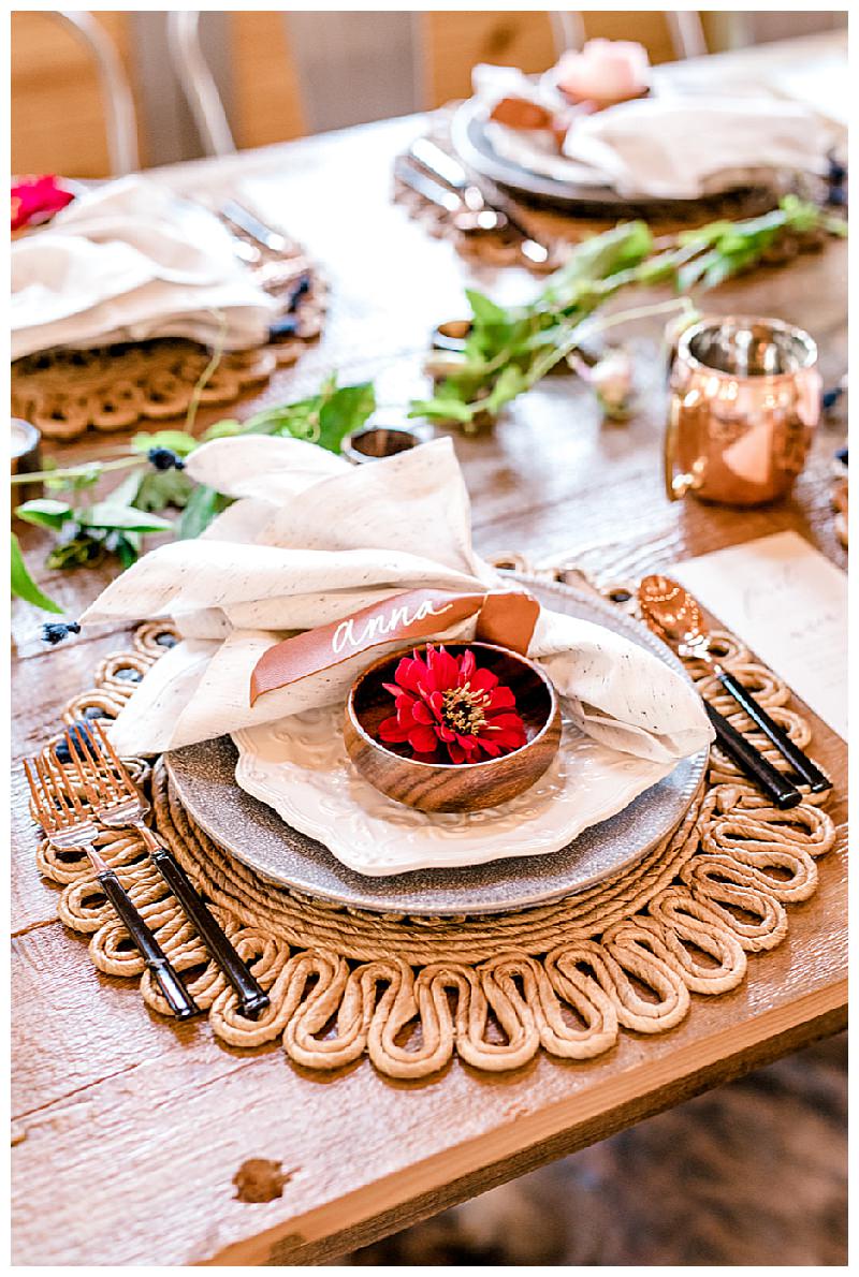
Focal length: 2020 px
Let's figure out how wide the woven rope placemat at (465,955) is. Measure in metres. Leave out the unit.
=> 0.344
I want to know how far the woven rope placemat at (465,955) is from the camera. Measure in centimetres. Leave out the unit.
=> 93.6
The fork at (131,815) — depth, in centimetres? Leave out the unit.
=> 100.4
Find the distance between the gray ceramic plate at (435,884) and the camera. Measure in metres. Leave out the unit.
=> 0.942
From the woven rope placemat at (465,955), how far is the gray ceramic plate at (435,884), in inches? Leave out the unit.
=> 1.4
